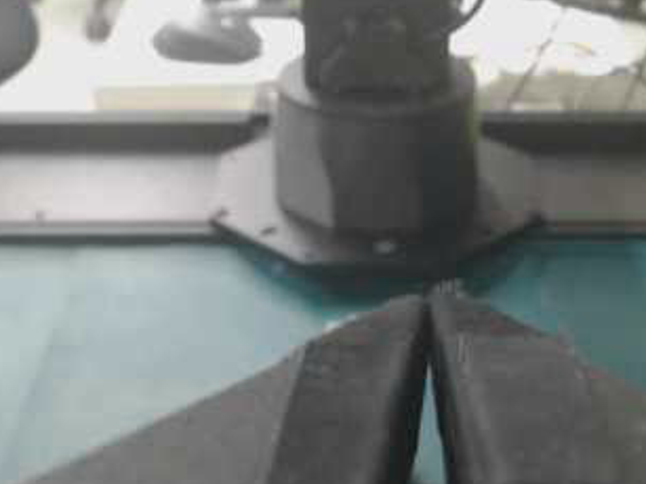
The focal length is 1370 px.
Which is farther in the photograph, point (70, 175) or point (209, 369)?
point (70, 175)

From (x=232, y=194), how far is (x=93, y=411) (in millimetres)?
214

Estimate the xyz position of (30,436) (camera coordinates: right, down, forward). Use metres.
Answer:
(-0.137, 0.091, 0.645)

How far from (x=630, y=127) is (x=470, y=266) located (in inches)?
8.26

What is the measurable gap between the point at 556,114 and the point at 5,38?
2.939 ft

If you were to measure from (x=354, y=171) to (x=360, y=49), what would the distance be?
0.067 m

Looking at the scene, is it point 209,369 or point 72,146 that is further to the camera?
point 72,146

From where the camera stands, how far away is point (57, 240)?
0.815 m

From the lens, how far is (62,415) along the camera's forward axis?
66.0cm

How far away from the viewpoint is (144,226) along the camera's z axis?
0.824 metres

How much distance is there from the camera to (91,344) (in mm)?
715

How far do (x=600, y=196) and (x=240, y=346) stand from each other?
0.904 feet

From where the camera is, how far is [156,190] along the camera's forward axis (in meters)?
0.876

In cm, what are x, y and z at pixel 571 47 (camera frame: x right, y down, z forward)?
(27.3, -21.4, 150.4)

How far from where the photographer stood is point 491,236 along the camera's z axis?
2.552 ft

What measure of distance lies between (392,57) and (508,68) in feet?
2.255

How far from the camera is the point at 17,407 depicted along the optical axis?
0.666 m

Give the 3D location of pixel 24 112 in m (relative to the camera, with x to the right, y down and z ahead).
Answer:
(-0.205, -0.089, 0.954)

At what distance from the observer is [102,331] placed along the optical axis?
72.5 centimetres

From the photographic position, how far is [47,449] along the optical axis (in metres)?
0.636
